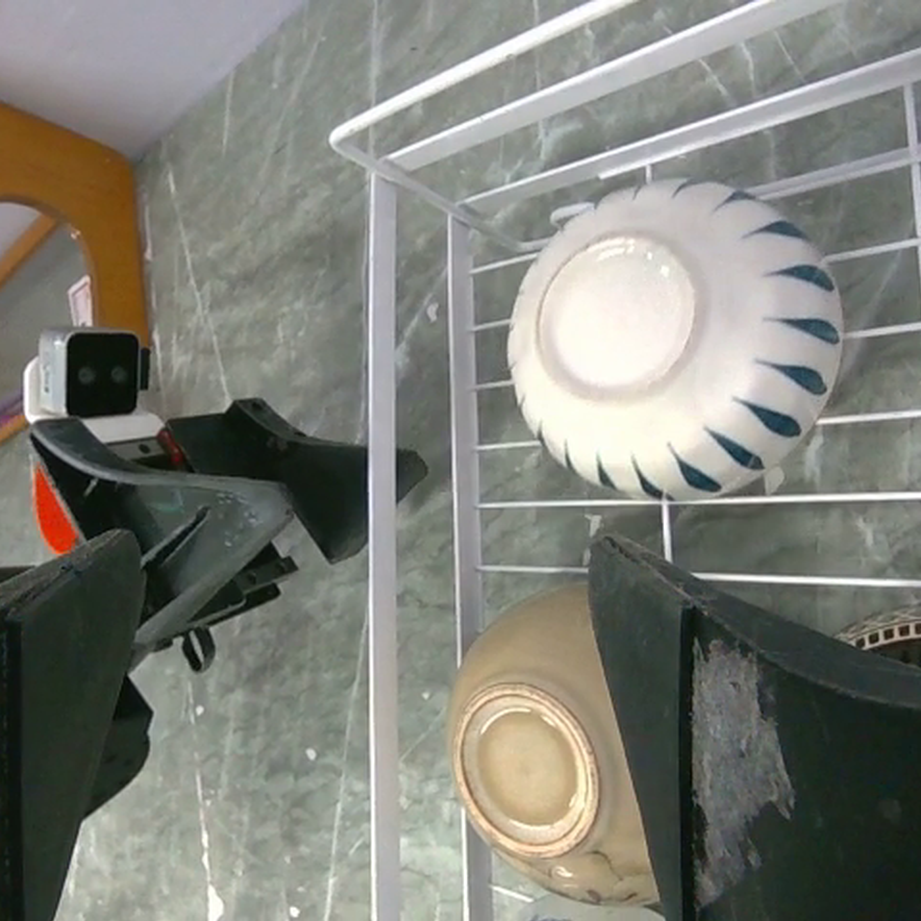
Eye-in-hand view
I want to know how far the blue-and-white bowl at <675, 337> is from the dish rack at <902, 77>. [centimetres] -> It's about 11.4 centimetres.
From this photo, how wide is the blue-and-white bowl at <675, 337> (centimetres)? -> I'd estimate 10.1 centimetres.
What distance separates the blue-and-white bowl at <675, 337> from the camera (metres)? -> Roughly 0.223 metres.
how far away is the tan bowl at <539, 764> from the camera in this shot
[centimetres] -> Maybe 23.4 centimetres.
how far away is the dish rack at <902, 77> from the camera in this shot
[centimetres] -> 23.4 centimetres, roughly.
